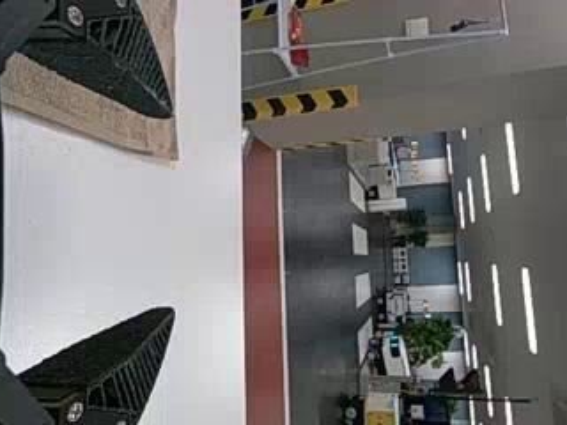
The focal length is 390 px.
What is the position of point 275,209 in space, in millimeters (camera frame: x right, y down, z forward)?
(-58, -22, 3210)

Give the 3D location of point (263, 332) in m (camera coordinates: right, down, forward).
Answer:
(-0.139, 0.856, 2.782)

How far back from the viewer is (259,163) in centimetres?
293.5

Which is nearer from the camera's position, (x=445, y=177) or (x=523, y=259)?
(x=523, y=259)

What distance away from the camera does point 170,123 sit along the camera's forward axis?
1.464 ft

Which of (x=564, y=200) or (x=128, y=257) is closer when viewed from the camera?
(x=128, y=257)

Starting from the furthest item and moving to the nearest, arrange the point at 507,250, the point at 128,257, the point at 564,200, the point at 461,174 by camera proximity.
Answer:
1. the point at 461,174
2. the point at 507,250
3. the point at 564,200
4. the point at 128,257

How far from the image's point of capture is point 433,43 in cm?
205.3

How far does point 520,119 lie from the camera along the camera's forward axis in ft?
8.17

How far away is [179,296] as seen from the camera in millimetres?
445

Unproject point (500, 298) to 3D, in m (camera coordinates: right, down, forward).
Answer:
(4.413, 1.756, 7.382)

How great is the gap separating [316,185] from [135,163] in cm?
417.7

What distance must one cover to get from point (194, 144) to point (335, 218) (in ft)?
16.73

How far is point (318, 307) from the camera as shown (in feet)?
13.92

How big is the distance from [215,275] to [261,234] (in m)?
2.36

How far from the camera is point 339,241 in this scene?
5576mm

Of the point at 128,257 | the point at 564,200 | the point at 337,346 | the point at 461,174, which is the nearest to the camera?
the point at 128,257

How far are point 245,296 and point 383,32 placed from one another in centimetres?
183.5

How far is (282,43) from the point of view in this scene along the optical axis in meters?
2.00

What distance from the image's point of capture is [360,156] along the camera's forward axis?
707.3 centimetres

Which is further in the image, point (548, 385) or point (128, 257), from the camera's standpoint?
point (548, 385)

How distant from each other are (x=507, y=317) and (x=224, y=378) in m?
7.97

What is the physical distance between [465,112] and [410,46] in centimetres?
60.3
